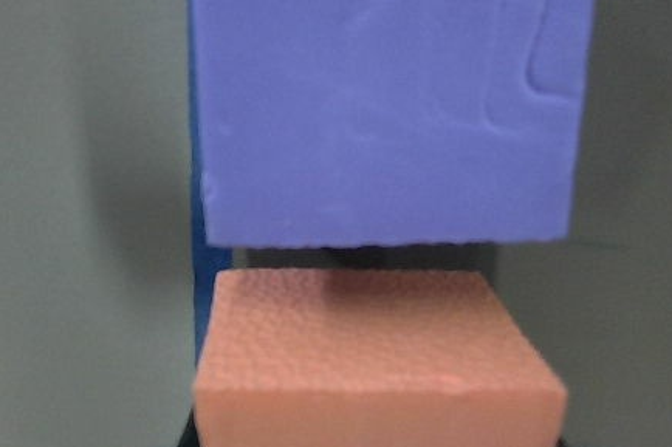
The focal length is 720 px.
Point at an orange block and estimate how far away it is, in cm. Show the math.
Pixel: (380, 412)
Edges: (200, 437), (556, 437)
Apparent size = 556 - 200 = 356 px
Real size ~ 5.6 cm
Distance = focal length * real size / apparent size = 720 * 5.6 / 356 = 11.3 cm
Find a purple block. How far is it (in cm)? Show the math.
Pixel: (394, 11)
Edges: (195, 55), (586, 55)
Apparent size = 586 - 195 = 391 px
Real size ~ 5.9 cm
Distance = focal length * real size / apparent size = 720 * 5.9 / 391 = 10.9 cm
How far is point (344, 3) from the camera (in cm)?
10.7
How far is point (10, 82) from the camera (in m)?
0.170
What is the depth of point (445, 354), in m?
0.123
